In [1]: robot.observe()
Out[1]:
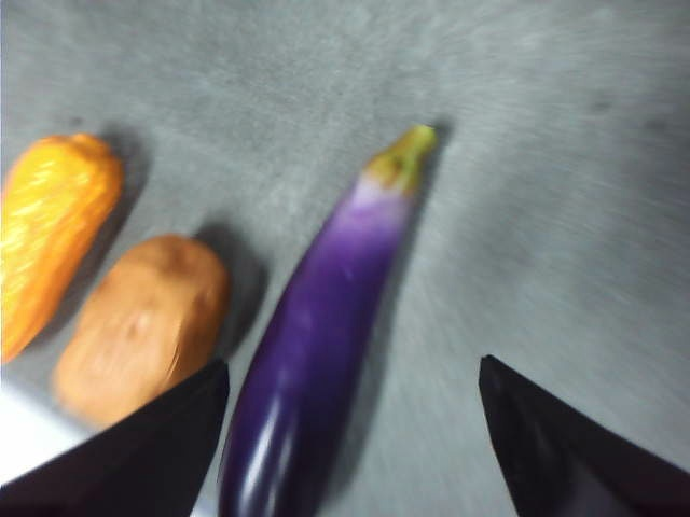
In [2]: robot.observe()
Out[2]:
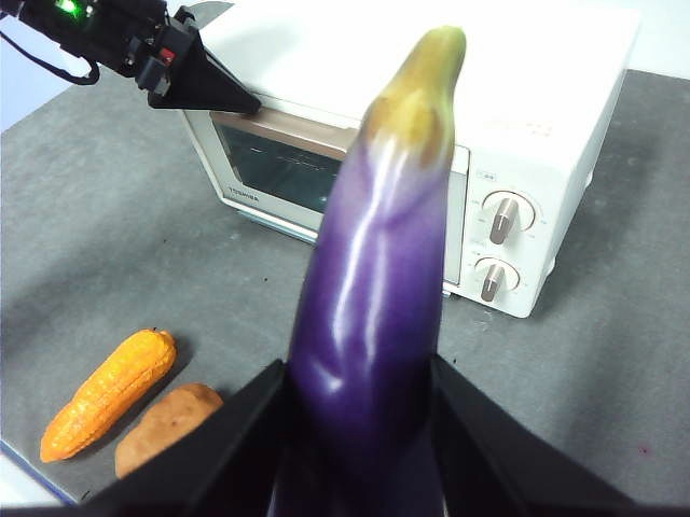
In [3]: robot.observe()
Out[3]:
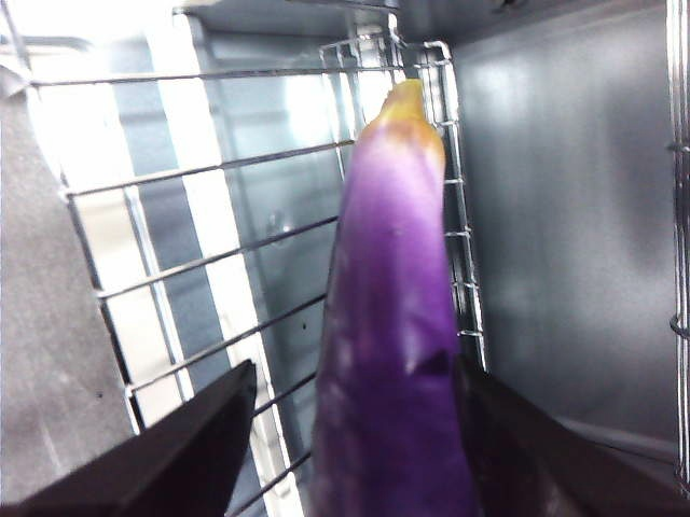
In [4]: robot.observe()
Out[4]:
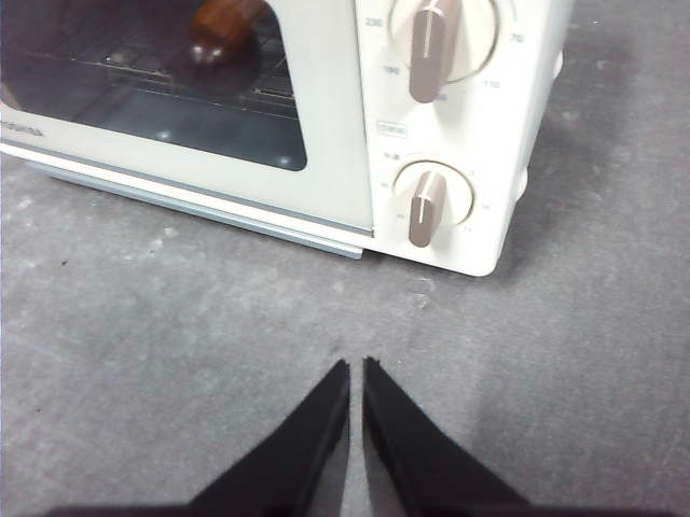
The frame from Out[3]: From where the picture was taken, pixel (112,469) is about 0.074 m away.
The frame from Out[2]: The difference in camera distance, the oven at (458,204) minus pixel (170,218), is -0.235 m.
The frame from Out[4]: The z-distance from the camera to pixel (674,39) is 0.427 m.
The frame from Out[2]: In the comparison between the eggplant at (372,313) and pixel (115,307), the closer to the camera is the eggplant at (372,313).
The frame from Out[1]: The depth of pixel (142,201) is 0.269 m.
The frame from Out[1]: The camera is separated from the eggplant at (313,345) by 0.196 m.
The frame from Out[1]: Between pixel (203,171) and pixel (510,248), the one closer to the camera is pixel (510,248).
